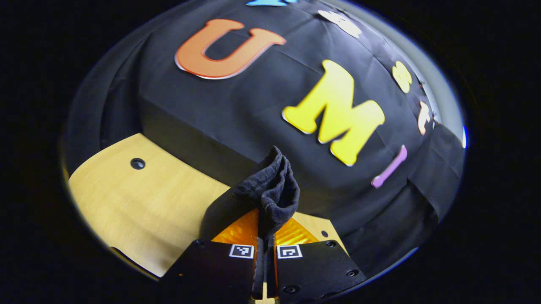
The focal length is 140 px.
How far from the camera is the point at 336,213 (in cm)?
58.7

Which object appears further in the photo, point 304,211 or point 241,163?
point 304,211

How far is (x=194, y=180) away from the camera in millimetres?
408

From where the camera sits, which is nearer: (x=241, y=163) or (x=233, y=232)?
(x=233, y=232)

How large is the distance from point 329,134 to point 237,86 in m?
0.32

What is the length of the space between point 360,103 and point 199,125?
528 mm

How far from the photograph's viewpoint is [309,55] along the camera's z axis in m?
0.29

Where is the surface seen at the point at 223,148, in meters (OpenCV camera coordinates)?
(-0.139, -0.022, 0.386)

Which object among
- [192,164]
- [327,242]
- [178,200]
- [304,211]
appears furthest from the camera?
[304,211]

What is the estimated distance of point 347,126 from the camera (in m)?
0.39

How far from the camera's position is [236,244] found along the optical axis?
0.07 metres

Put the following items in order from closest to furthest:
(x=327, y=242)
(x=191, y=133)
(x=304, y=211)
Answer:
(x=327, y=242)
(x=191, y=133)
(x=304, y=211)

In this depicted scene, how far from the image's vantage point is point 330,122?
1.240ft

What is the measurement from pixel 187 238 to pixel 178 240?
0.03 meters

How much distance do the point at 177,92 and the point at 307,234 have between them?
47.4cm

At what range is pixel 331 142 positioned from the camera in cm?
41.0

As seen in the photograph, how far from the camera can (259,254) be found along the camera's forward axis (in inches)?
2.49

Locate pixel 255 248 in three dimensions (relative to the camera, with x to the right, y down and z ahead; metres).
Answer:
(-0.010, 0.068, 0.067)

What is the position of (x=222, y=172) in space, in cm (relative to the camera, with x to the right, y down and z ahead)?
(-16.2, 6.6, 44.2)

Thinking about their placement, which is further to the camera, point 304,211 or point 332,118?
point 304,211

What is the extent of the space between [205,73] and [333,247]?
0.47 m

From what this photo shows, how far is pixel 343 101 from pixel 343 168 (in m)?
0.28

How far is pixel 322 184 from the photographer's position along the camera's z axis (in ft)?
1.60
